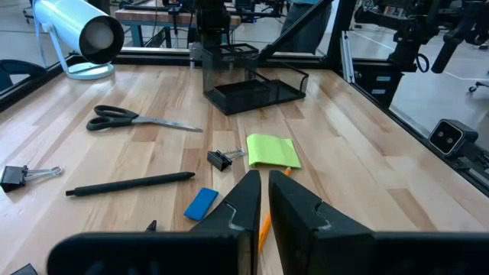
Taken left-right from the claw, the binder clip at column 17, row 174 is located 279 mm to the left.
In the wrist camera image, pointing straight at the orange pencil at column 265, row 228 requires the gripper to move down.
The arm's lateral step to align the jaws with the scissors handle at column 104, row 110 is 261 mm to the left.
